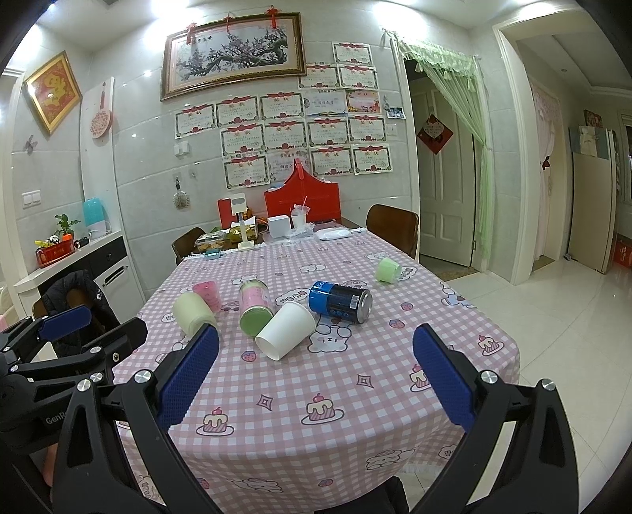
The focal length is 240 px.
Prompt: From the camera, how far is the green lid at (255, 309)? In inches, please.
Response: Maybe 16.4 in.

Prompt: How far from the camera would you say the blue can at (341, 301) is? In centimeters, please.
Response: I'd estimate 43.7 cm.

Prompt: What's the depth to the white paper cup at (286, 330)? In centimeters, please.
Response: Roughly 37.3 cm.

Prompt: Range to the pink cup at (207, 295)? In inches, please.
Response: 20.2 in from the camera.

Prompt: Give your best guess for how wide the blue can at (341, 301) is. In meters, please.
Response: Best guess: 0.063 m.

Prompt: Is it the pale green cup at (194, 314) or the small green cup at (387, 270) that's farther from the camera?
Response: The small green cup lies farther out.

